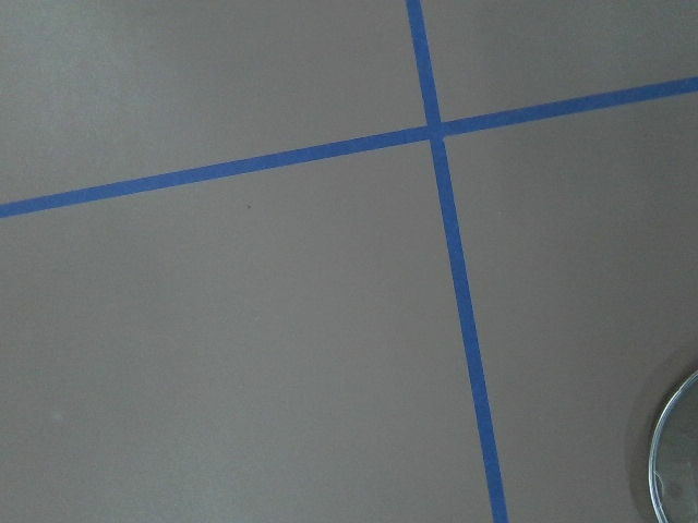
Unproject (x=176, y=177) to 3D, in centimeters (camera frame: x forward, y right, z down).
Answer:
(36.7, -12.5, -6.3)

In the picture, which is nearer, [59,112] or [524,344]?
[524,344]

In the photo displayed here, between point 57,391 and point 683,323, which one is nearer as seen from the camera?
point 683,323

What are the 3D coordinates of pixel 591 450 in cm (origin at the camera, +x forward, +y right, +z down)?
(34.8, 16.7, 12.9)

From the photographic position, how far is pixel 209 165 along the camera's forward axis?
366 millimetres

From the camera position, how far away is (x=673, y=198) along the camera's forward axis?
344mm

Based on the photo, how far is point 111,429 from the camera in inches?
14.61

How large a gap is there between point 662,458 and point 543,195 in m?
0.197

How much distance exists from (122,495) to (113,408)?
2.54 inches

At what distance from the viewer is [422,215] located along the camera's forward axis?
1.165 feet

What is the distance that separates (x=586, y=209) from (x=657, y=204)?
1.86 inches

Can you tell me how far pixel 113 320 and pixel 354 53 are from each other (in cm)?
26.0

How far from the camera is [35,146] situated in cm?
37.5

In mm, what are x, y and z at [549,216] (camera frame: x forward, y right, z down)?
(349, 138, -33)

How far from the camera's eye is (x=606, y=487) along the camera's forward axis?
13.66 inches

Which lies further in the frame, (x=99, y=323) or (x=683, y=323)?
(x=99, y=323)

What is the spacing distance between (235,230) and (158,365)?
113mm

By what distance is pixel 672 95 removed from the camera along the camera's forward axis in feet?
1.126

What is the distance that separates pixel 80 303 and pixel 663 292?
41.4 cm

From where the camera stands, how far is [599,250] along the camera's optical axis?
347 mm

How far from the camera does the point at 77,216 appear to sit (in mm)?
373
